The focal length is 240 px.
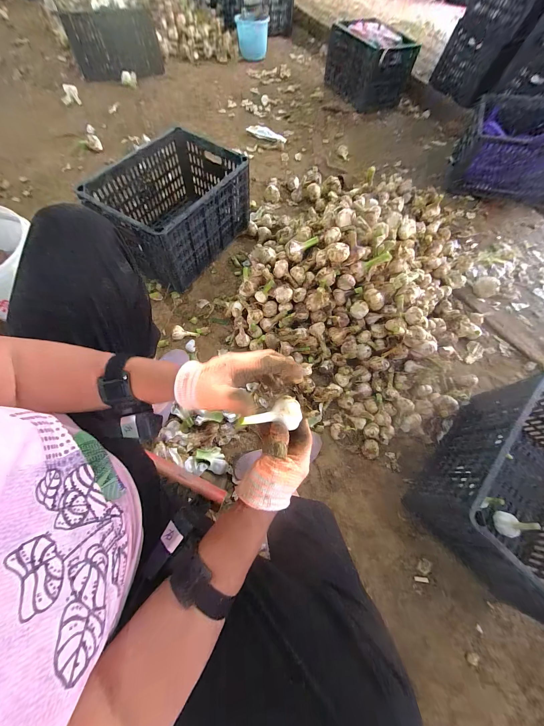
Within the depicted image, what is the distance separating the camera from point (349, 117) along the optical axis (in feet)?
4.465

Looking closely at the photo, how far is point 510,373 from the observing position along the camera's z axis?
2.750 feet

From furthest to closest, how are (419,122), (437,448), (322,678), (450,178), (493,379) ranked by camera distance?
(419,122), (450,178), (493,379), (437,448), (322,678)

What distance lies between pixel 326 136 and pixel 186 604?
184.7cm

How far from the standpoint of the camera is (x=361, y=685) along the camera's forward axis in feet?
0.720

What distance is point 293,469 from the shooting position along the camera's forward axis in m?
0.294

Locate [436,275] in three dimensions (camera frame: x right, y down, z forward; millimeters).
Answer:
(630, -332, 919)

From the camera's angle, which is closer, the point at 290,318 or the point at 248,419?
the point at 248,419

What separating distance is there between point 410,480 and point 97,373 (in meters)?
0.775

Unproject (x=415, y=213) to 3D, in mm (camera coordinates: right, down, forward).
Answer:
(668, -696, 1119)

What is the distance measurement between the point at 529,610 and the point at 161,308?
3.876ft

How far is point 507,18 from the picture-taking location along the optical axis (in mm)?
1127

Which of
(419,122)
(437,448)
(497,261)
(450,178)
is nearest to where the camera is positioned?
(437,448)

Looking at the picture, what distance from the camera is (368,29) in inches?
53.10

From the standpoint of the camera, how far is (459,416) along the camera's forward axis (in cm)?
73.2

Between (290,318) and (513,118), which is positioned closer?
(290,318)

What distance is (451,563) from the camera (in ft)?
1.952

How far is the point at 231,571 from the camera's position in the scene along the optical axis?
0.258m

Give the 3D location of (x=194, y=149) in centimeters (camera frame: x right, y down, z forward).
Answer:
(-27.0, -74.5, 83.8)

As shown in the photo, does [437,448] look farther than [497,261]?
No

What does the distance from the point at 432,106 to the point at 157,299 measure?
2.032m

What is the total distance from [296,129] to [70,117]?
1.186 meters

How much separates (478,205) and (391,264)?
2.717ft
